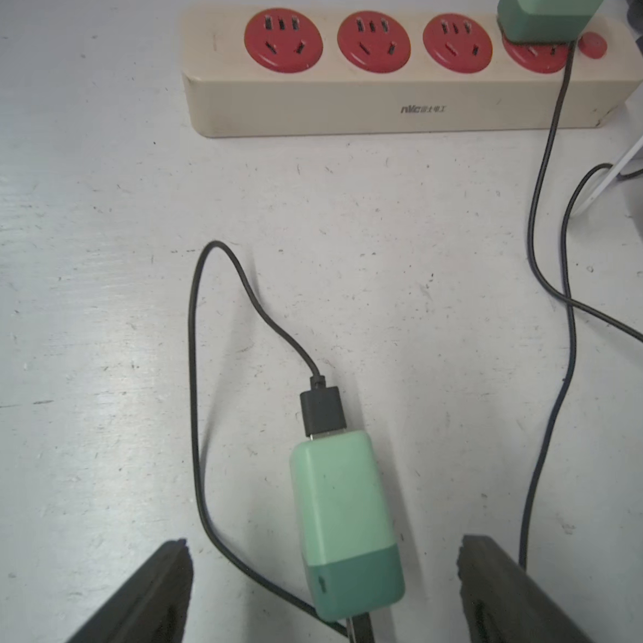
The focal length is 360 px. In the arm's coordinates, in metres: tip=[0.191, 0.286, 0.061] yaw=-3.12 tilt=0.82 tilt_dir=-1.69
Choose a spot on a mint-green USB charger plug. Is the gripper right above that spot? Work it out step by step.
Mint-green USB charger plug: at (341, 511)
Going straight down, the gripper lands at: (309, 544)
Offset right in the picture ≈ 0.010 m
Offset up in the picture ≈ 0.009 m
Picture right, in the arm's axes = (cos(yaw), sin(yaw)) = (cos(-3.12), sin(-3.12)) = (-1.000, -0.022)
Picture up, in the arm's axes = (-sin(yaw), cos(yaw)) = (0.022, -1.000)
Move = offset right × picture right + offset up × picture up = 0.010 × (-1.000, -0.022) + 0.009 × (0.022, -1.000) = (-0.010, -0.009) m
Target = tip + move = (0.191, 0.286) + (-0.010, -0.009) = (0.181, 0.277) m
Distance to move = √((-0.010)² + (-0.009)²) = 0.013 m
Lined up (within 0.02 m)? 0.013 < 0.02, so yes
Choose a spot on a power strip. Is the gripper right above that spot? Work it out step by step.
Power strip: at (375, 108)
Going straight down, the gripper lands at: (309, 544)
Offset right in the picture ≈ 0.037 m
Offset up in the picture ≈ 0.183 m
Picture right, in the arm's axes = (cos(yaw), sin(yaw)) = (cos(-3.12), sin(-3.12)) = (-1.000, -0.022)
Picture up, in the arm's axes = (-sin(yaw), cos(yaw)) = (0.022, -1.000)
Move = offset right × picture right + offset up × picture up = 0.037 × (-1.000, -0.022) + 0.183 × (0.022, -1.000) = (-0.033, -0.184) m
Target = tip + move = (0.191, 0.286) + (-0.033, -0.184) = (0.158, 0.102) m
Distance to move = √((-0.033)² + (-0.184)²) = 0.187 m
Lined up (within 0.02 m)? 0.187 ≥ 0.02, so no
